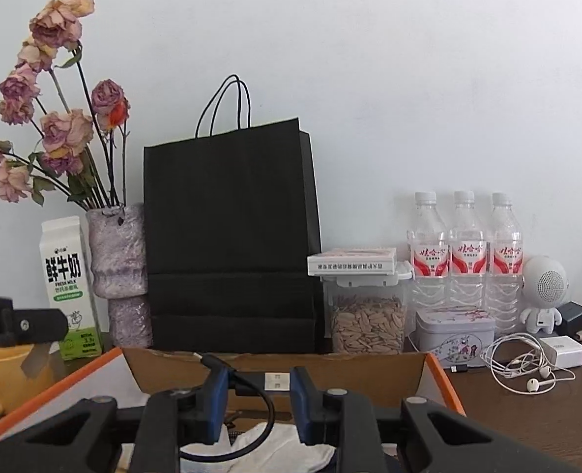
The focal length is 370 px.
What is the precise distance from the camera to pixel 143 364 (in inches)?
14.08

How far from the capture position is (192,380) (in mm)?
347

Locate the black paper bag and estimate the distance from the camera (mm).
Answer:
(231, 239), 495 mm

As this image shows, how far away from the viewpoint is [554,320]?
0.462 meters

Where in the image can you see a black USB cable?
(263, 381)

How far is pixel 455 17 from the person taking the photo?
19.95 inches

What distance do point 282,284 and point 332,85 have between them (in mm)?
331

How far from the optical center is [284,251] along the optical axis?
1.558 ft

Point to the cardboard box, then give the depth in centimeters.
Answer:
(381, 371), 31.5 centimeters

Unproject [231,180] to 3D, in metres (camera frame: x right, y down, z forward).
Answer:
(-0.081, -0.077, 0.494)

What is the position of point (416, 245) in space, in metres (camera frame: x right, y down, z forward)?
(0.181, 0.009, 0.509)

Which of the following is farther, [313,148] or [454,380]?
[313,148]

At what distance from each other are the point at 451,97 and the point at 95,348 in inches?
27.93

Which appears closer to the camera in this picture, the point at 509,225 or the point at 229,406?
the point at 229,406

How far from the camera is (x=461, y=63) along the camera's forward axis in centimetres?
51.3

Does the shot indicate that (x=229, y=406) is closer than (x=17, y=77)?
Yes

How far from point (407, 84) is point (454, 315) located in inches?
14.14

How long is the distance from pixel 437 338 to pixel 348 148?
312 millimetres

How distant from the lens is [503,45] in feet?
1.620

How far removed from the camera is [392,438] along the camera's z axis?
8.2 cm
